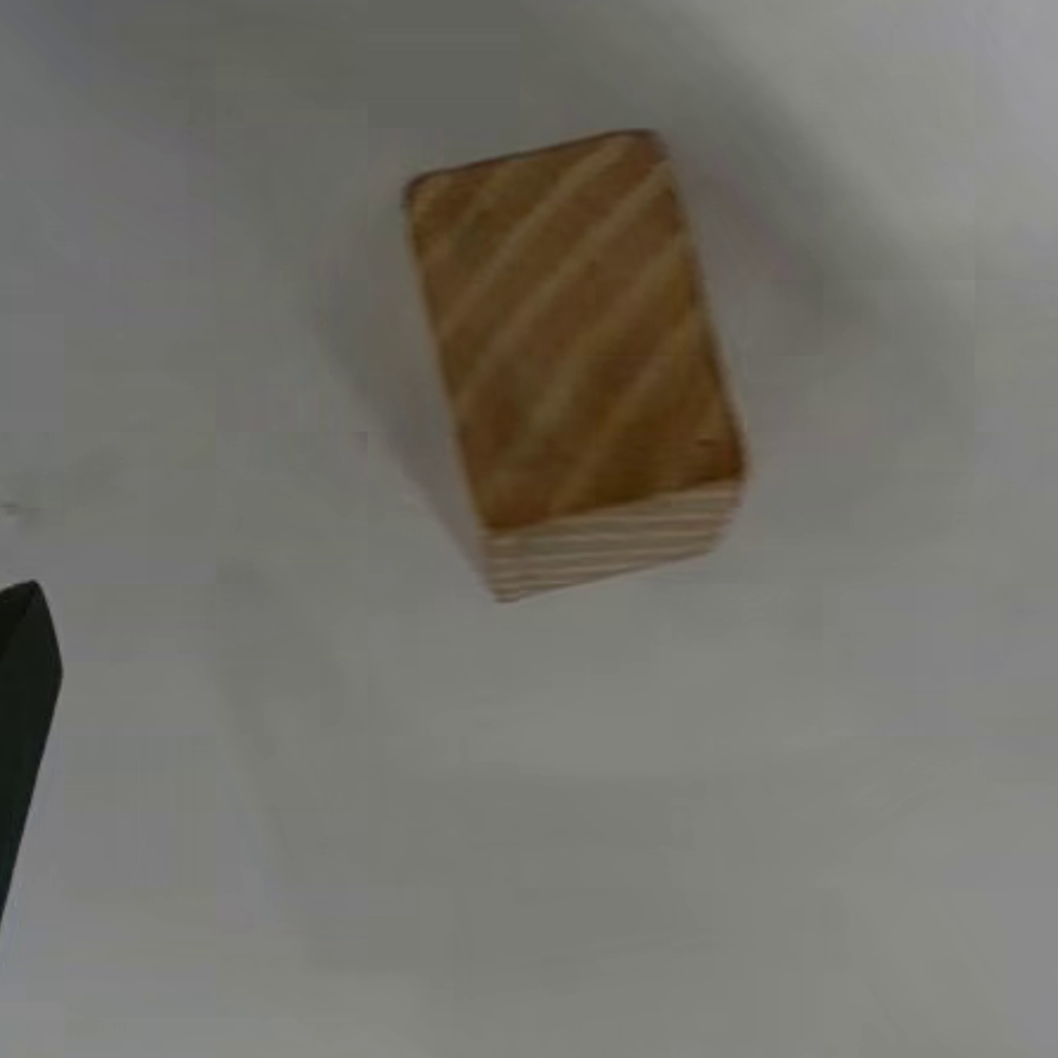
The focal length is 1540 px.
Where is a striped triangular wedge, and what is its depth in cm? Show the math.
Pixel: (575, 359)
Endpoints: (443, 393), (715, 327)
Size in pixels = sqrt((715 - 443)^2 + (393 - 327)^2) = 280 px
Real size ≈ 2.5 cm
Depth = focal length * real size / size in pixels = 1540 * 2.5 / 280 = 13.8 cm
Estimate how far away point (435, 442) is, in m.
0.159
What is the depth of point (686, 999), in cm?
21.7
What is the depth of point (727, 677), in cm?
18.4
